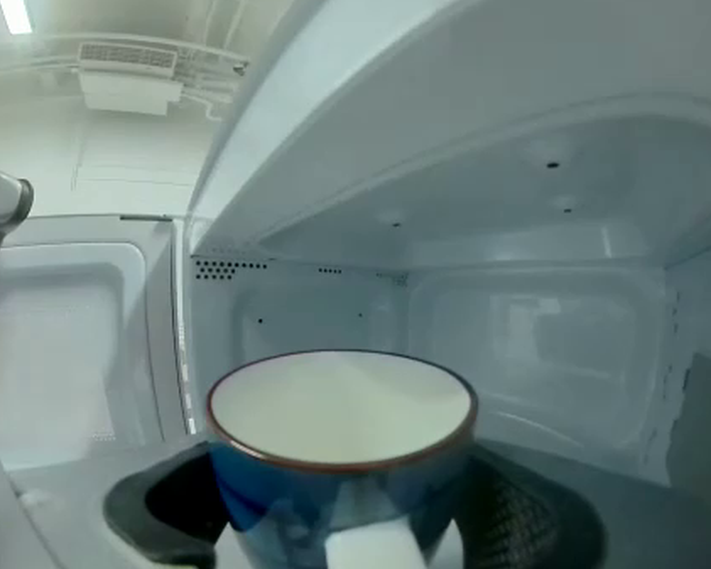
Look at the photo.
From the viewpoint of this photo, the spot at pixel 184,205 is 8.2 feet away.
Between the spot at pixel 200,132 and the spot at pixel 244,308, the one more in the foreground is the spot at pixel 244,308.
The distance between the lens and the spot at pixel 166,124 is 7.6 feet.
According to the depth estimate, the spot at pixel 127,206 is 6.9 feet from the camera.
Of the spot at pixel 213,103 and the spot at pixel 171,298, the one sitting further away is the spot at pixel 213,103.
